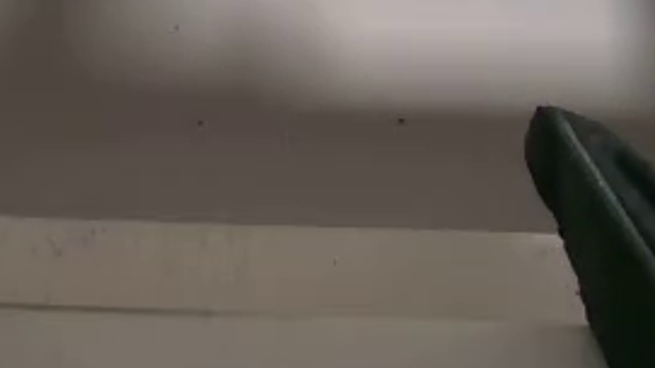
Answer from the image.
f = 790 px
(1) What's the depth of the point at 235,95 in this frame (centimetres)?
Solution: Approximately 33 centimetres.
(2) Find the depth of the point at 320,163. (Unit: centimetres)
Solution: Roughly 33 centimetres from the viewpoint.
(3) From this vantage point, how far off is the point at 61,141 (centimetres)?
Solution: About 30 centimetres.
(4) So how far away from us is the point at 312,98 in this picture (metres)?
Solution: 0.34 metres, roughly.
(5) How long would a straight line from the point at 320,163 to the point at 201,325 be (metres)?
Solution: Close to 0.20 metres.
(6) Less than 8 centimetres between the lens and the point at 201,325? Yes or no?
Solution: No.
